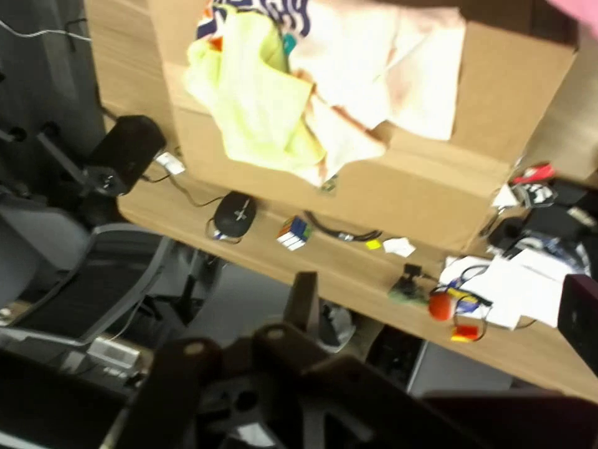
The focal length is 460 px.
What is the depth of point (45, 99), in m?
2.334
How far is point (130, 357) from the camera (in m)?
2.587
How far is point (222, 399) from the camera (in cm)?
11.0
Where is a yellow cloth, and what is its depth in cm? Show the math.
Pixel: (240, 82)
Endpoints: (222, 43), (300, 170)
Span in the image = √((300 - 222)² + (170 - 43)²) = 149 px
Real span ≈ 16.6 cm
Distance from the camera = focal length × real span / span in the image = 460 × 16.6 / 149 = 51.2 cm
